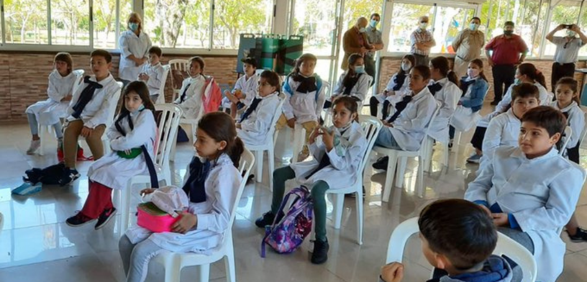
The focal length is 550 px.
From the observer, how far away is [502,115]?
3820mm

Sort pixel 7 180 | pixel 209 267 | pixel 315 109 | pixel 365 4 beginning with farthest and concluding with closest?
pixel 365 4 > pixel 315 109 > pixel 7 180 > pixel 209 267

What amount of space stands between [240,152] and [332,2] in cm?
624

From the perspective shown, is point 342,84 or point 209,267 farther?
point 342,84

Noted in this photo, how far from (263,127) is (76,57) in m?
3.27

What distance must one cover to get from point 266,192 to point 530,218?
223 centimetres

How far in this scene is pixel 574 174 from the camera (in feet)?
7.70

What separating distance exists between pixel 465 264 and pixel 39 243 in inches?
98.1

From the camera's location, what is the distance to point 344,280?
2906mm

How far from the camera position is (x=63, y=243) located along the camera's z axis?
122 inches

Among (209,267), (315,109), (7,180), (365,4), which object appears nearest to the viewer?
(209,267)

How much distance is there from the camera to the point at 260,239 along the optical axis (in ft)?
10.9

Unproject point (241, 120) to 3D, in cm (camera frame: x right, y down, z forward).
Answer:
(-41, -17, 439)

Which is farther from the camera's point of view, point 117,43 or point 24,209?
point 117,43

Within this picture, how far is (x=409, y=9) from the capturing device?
8.99 m

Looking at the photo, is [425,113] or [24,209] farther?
[425,113]

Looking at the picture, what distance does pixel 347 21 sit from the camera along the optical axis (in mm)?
8547

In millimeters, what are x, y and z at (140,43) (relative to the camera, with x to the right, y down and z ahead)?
(-1784, -1135, 6430)

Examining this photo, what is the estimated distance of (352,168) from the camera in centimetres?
329

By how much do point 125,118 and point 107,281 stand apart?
100cm

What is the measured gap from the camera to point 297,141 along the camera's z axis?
5.01m

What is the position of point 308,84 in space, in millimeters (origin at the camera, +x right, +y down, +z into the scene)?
(136, -511, 5008)

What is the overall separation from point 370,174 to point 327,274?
6.80 ft
